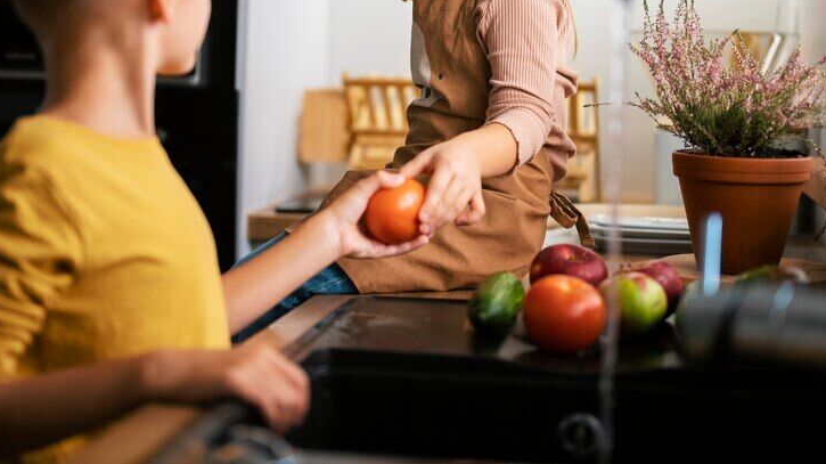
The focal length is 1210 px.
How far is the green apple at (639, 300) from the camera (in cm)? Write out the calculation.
Opposite edges: (638, 272), (638, 335)
True span ≈ 5.5 cm
Apparent span = 335 - 272 = 63 px
Distance from the camera = focal length × true span / apparent span = 1210 × 5.5 / 63 = 105.6 cm
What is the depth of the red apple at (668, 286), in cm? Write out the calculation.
Opposite edges: (641, 264), (674, 311)
True span ≈ 5.4 cm
Apparent span = √((674 - 641)² + (311 - 264)²) = 57 px
Distance from the camera = focal length × true span / apparent span = 1210 × 5.4 / 57 = 114.6 cm
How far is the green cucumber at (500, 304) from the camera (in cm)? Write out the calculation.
Opposite edges: (497, 272), (497, 335)
True span ≈ 5.6 cm
Apparent span = 335 - 272 = 63 px
Distance from the camera = focal length × true span / apparent span = 1210 × 5.6 / 63 = 107.6 cm
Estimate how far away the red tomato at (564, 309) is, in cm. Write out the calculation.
Opposite edges: (521, 313), (607, 313)
True span ≈ 7.2 cm
Apparent span = 607 - 521 = 86 px
Distance from the camera = focal length × true span / apparent span = 1210 × 7.2 / 86 = 101.3 cm
